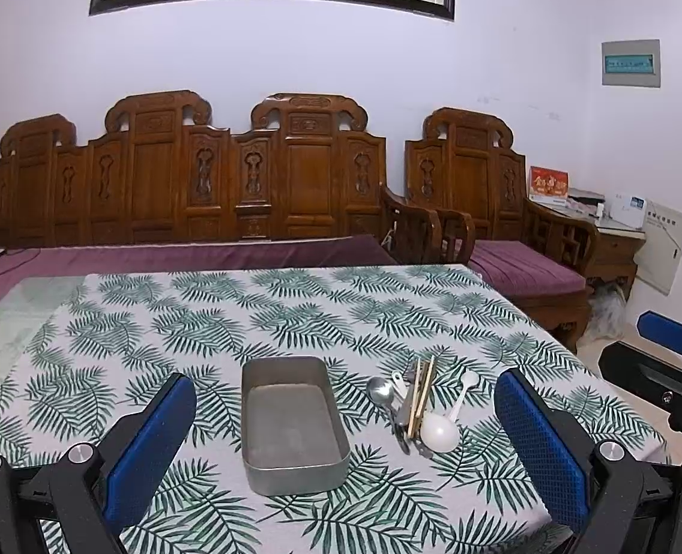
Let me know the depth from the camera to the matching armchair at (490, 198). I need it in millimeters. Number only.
1770
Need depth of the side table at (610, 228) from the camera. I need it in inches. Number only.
57.5
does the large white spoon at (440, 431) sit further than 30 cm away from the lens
Yes.
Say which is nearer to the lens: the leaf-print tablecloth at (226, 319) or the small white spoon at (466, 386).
small white spoon
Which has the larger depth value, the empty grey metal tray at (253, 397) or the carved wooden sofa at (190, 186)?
carved wooden sofa
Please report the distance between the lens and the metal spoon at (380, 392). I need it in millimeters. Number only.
535
